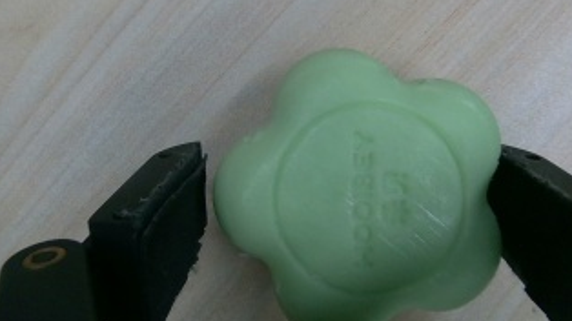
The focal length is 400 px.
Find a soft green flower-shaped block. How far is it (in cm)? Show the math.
Location: (352, 185)
Edges: (215, 196), (483, 196)
Size in the image = 483 - 215 = 268 px
Physical size ≈ 5.5 cm
Distance = focal length × physical size / size in the image = 400 × 5.5 / 268 = 8.2 cm
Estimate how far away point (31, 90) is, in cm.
11.6
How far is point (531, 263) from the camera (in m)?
0.08
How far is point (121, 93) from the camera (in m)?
0.12
